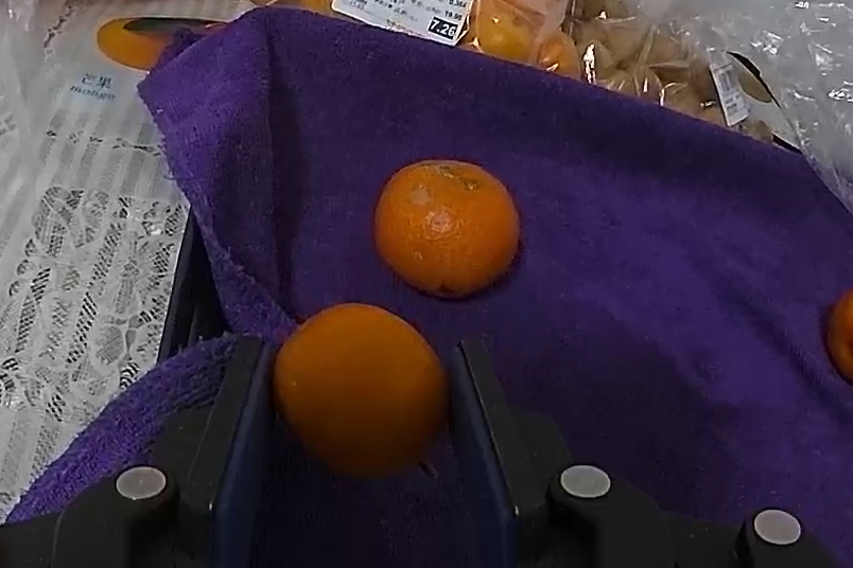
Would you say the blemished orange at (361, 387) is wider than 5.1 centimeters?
No.
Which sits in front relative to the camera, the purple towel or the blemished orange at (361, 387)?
The blemished orange, it seems.
